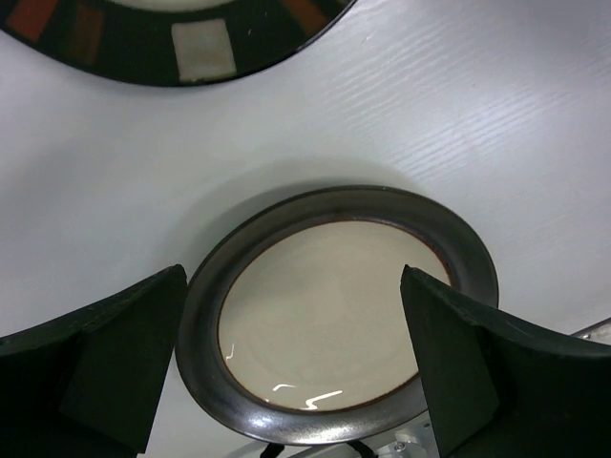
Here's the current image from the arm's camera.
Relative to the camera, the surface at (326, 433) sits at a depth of 30 centimetres.
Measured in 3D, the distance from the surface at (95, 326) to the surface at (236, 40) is 14 centimetres.
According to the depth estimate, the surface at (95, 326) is 9 centimetres from the camera.
